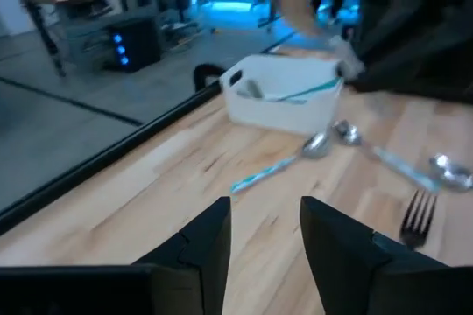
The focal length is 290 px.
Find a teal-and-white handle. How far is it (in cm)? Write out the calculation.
Pixel: (393, 161)
Endpoints: (373, 147), (438, 190)
Apparent size = sqrt((438 - 373)^2 + (190 - 147)^2) = 78 px
Actual size ≈ 10.4 cm
Depth = focal length * actual size / apparent size = 290 * 10.4 / 78 = 38.7 cm
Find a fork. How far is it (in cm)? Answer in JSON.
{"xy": [419, 214], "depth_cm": 32.2}
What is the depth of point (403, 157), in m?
0.405
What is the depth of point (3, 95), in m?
2.950
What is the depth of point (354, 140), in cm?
43.9
